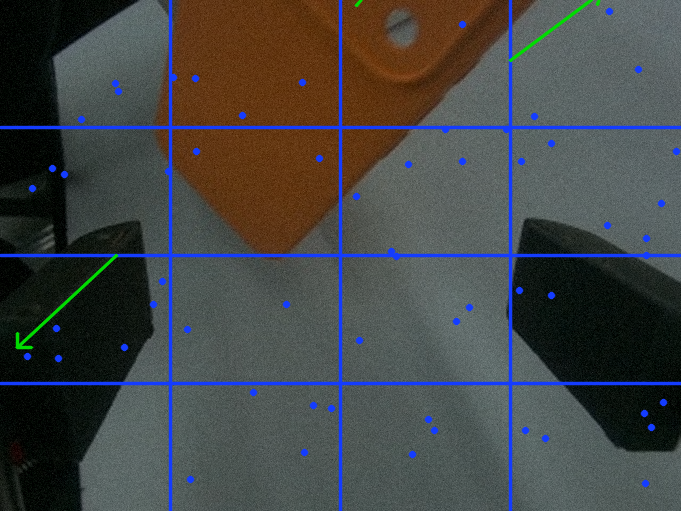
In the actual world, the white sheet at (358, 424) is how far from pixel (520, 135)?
6.1 inches.
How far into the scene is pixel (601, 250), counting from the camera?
3.0 inches.
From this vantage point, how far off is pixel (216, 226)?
10.3 inches.
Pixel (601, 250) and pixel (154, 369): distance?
8.4 inches.
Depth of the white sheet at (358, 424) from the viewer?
7.4 inches.
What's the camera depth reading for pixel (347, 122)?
4.6 inches.
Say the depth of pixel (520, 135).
9.1 inches.
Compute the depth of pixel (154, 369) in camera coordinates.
9.0 inches.
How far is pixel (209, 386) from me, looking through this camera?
8.5 inches.
